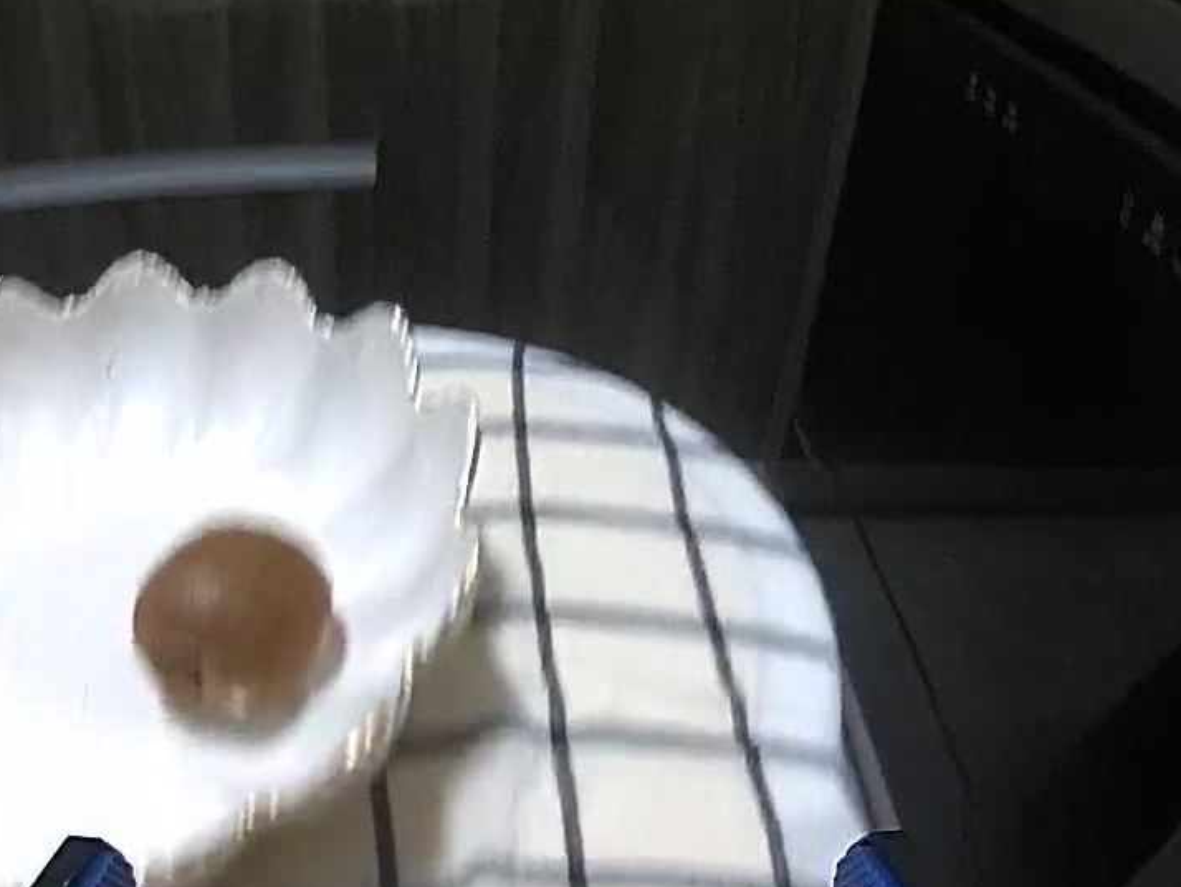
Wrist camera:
> Which way should I slide the picture under the crop box to centre the built-in oven at (x=1160, y=325), left or right?
left
> To find the built-in oven at (x=1160, y=325) in the image after spotting the brown kiwi at (x=232, y=609), should I look left or right?
right
